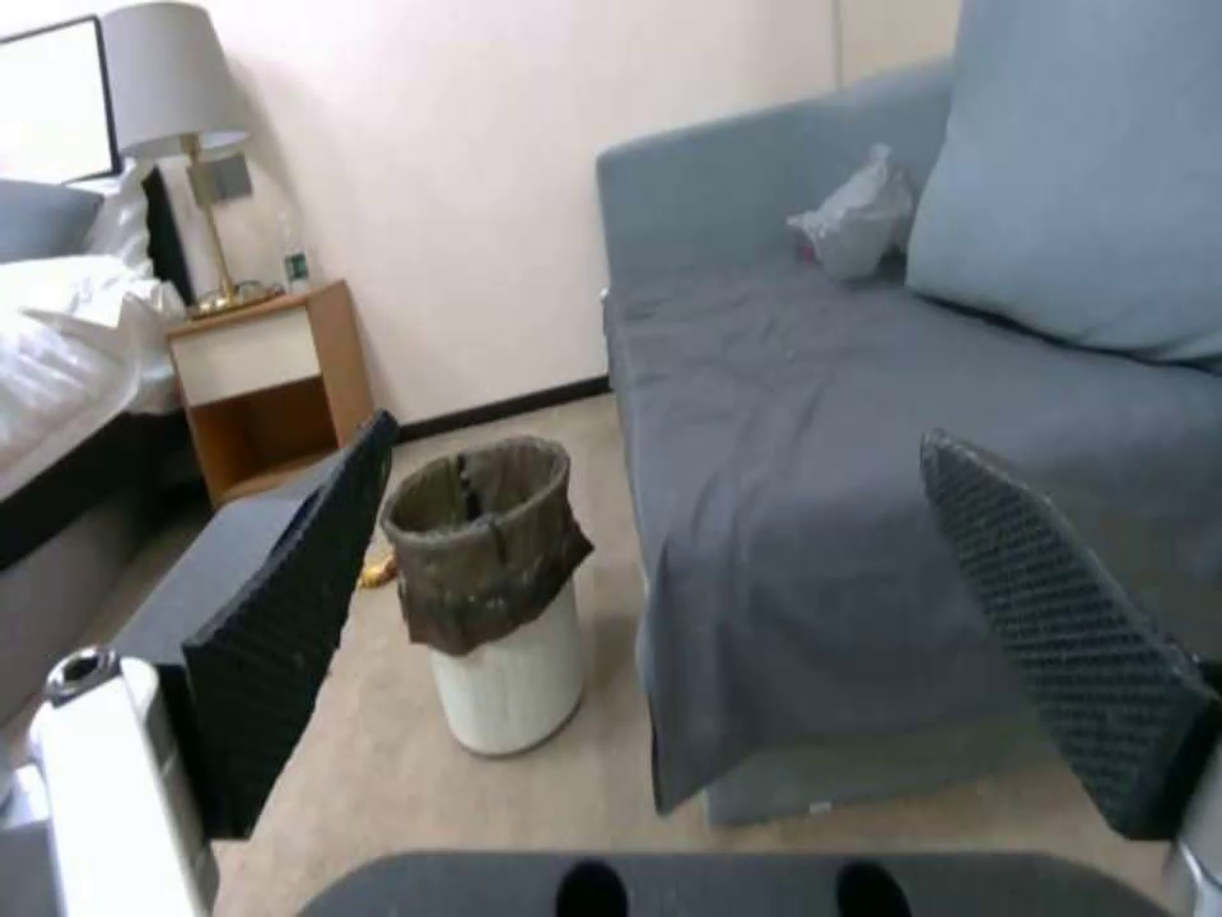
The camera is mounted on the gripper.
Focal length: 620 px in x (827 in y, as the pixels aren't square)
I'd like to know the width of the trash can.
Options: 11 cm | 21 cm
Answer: 21 cm
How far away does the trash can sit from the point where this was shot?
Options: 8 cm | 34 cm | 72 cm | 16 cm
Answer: 72 cm
